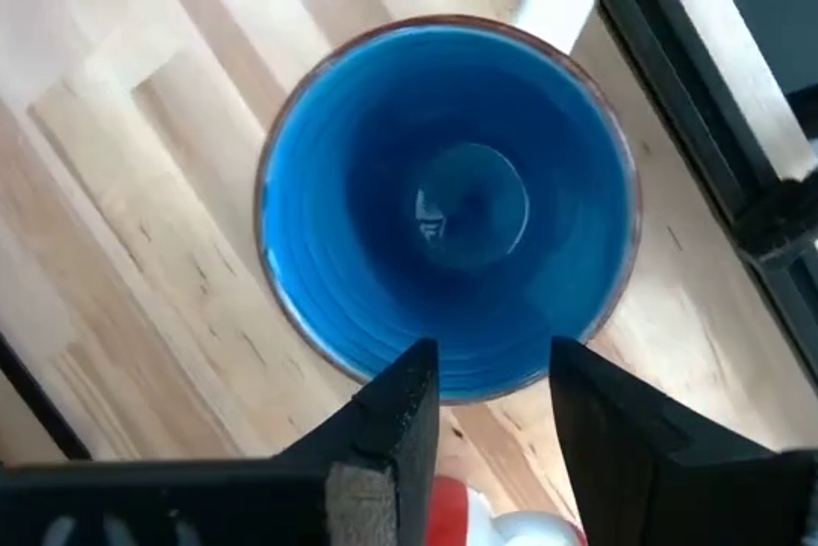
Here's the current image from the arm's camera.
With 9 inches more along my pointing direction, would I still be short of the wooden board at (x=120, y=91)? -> Nope
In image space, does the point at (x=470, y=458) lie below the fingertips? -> Yep
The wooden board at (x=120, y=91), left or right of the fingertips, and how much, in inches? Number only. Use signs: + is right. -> -6.2
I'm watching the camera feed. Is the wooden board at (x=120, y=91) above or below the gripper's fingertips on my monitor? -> Above
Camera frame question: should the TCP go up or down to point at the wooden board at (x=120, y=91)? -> up
